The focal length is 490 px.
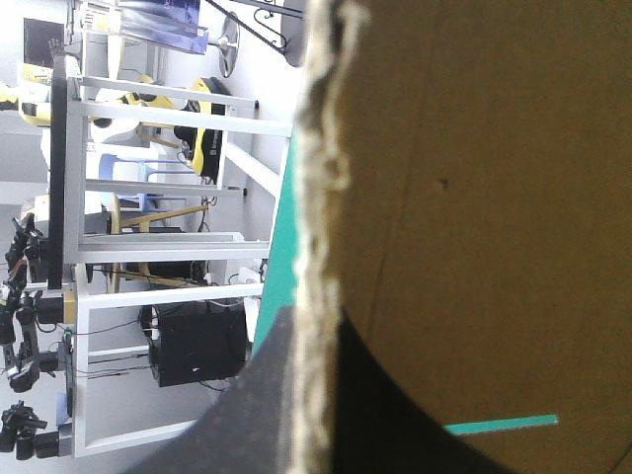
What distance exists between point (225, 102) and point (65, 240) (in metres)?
1.380

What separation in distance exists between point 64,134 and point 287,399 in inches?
63.59

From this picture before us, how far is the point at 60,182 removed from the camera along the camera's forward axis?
59.23 inches

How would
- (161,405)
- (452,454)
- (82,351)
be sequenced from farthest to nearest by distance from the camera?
1. (161,405)
2. (82,351)
3. (452,454)

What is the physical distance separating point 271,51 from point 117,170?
5.512ft

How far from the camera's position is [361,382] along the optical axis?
8.2 cm

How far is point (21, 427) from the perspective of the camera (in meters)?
1.957

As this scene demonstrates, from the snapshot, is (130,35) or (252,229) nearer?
(130,35)

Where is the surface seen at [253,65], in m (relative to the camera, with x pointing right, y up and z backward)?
(-0.329, 0.824, -2.744)

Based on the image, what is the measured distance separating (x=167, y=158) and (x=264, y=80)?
137.1 centimetres

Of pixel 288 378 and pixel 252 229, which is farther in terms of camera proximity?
pixel 252 229

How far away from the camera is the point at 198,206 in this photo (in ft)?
10.756

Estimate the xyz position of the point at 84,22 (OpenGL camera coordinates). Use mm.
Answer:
(-938, 785, -2033)

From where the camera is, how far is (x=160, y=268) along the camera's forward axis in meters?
3.022

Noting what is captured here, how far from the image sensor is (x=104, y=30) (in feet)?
6.517

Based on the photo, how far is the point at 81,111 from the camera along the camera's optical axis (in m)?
1.533

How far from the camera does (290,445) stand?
6.6 centimetres

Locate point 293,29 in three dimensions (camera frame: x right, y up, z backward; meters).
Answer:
(-0.084, 0.843, -2.252)

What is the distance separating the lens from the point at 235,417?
0.072 m

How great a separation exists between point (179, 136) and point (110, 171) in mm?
621

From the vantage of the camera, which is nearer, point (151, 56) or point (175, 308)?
point (175, 308)

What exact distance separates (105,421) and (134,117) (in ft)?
5.430

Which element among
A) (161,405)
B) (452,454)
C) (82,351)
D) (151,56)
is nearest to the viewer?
(452,454)
